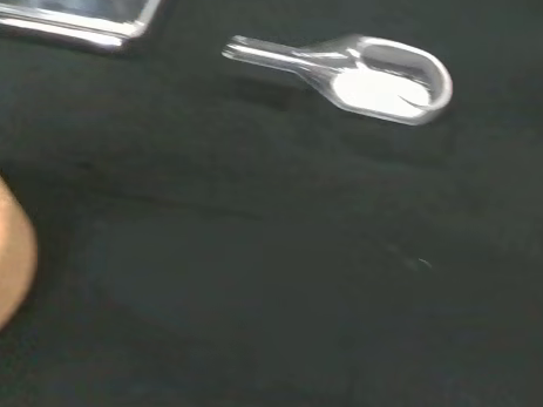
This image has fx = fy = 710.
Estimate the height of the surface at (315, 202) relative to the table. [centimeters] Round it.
The surface at (315, 202) is 0 cm above the table.
